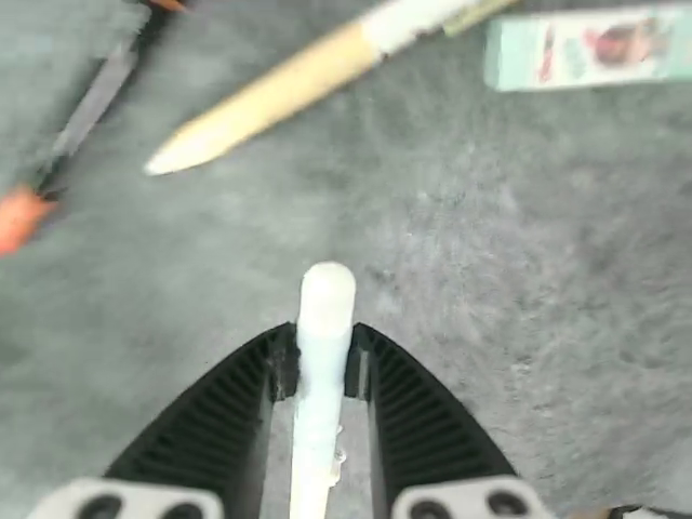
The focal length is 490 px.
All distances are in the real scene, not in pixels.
The direct distance between pixel column 494, row 231 and pixel column 122, row 164 works out to 5 inches.
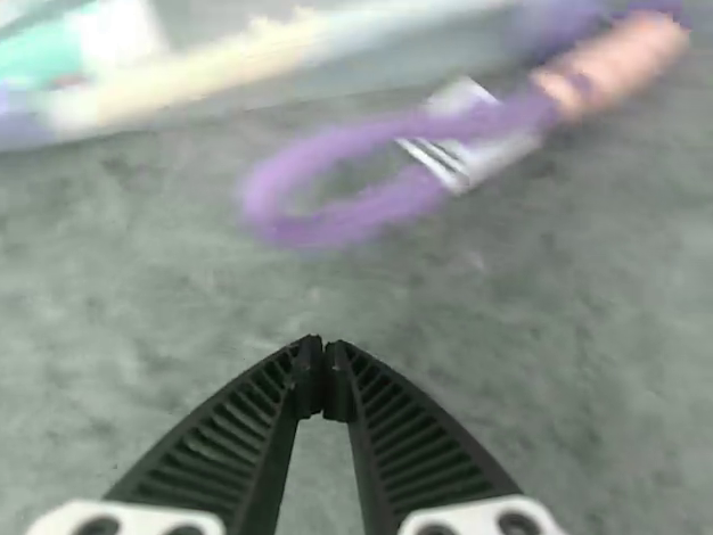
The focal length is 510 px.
The direct distance between pixel column 545, row 115 and pixel column 251, row 346 works out to 4 inches.
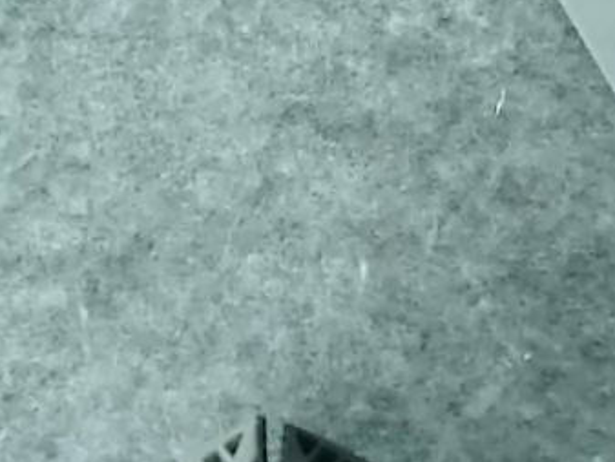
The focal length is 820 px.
The direct distance between pixel column 369, row 342 and pixel column 8, row 265 works out to 3 inches.
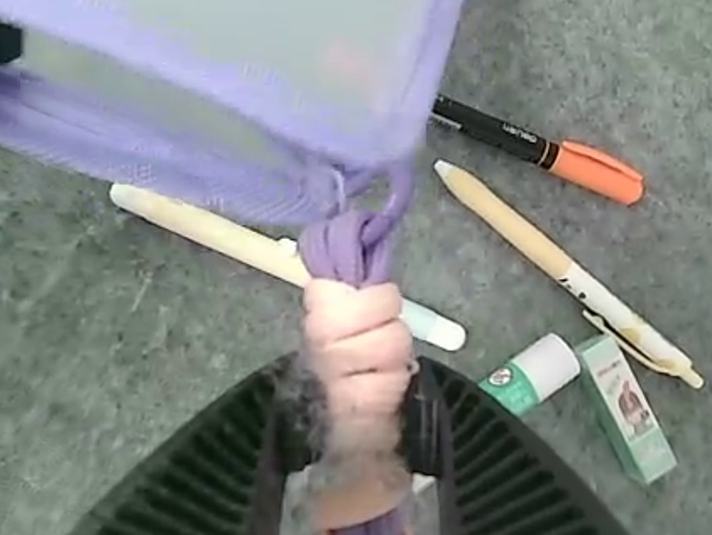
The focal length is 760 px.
The direct distance between pixel column 452, row 83 and pixel column 564, row 163 works out to 2 inches.
